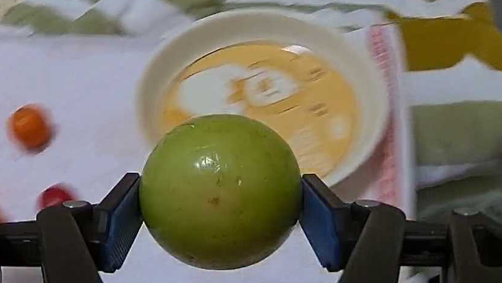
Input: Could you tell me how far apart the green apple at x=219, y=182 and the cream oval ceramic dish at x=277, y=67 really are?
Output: 0.292m
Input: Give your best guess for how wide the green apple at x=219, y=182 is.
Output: 0.045m
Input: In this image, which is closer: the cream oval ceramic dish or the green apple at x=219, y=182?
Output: the green apple
